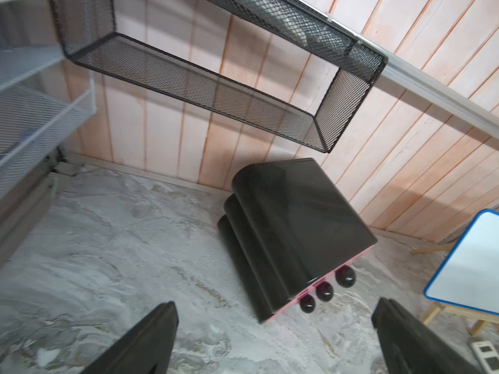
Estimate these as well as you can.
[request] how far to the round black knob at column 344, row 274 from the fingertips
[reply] 0.236 meters
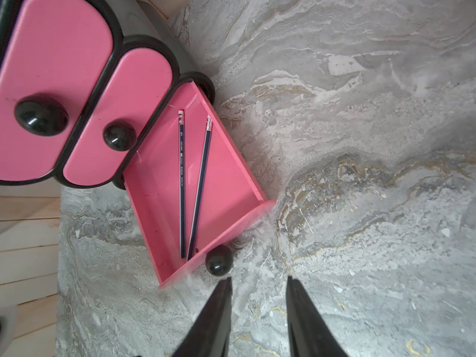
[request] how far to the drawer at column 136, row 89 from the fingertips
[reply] 0.216 meters
